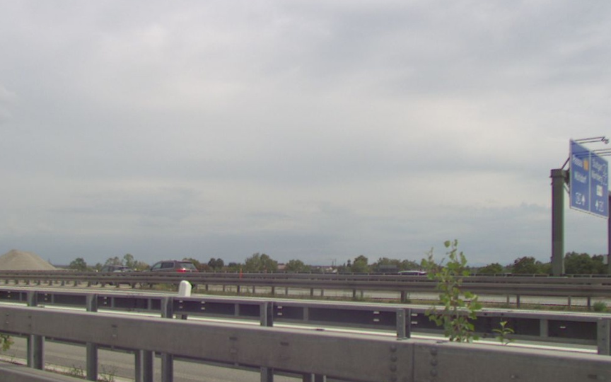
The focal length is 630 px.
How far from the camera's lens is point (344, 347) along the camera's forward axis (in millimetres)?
10666

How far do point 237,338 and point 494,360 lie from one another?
4658mm

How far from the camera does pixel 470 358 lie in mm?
9408

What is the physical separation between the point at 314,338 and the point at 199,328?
2967 millimetres

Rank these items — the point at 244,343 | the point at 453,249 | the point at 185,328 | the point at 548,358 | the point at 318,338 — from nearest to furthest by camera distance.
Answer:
1. the point at 453,249
2. the point at 548,358
3. the point at 244,343
4. the point at 318,338
5. the point at 185,328

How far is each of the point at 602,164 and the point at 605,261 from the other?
8.35 m

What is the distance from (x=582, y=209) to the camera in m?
41.8

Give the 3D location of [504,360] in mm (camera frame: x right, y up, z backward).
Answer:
(2864, -2386, -9203)

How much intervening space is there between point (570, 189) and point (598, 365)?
32954 mm

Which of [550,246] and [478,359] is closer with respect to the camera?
[478,359]

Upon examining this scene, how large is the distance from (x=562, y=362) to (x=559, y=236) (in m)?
31.3

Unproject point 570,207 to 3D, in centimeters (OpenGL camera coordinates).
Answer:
(1582, -107, -3957)

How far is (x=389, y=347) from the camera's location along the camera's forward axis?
10.4 m

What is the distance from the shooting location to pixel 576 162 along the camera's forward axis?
40949 mm

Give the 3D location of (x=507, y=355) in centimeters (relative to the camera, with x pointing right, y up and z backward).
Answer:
(303, -242, -961)

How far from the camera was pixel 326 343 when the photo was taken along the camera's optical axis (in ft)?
35.3

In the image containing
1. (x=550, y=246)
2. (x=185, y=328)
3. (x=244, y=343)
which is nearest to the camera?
(x=244, y=343)

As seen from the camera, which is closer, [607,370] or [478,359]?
[607,370]

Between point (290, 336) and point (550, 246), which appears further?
point (550, 246)

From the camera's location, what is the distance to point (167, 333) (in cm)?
1229

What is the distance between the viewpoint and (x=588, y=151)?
43.5 metres

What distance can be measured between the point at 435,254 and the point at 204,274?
24927mm

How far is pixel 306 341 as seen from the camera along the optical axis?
441 inches
